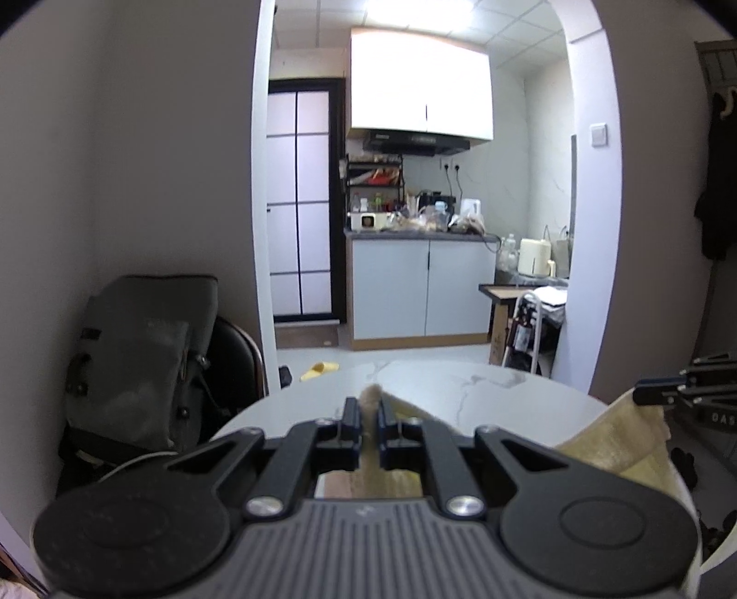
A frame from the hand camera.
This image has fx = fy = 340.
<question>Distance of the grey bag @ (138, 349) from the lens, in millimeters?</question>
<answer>588 mm</answer>
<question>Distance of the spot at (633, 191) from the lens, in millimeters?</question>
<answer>850 mm</answer>
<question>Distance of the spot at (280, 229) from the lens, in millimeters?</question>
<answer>2459 mm</answer>
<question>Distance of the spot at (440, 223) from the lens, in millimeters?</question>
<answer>2162 mm</answer>
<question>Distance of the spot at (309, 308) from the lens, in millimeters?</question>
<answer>2711 mm</answer>
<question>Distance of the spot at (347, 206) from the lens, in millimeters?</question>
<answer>2337 mm</answer>
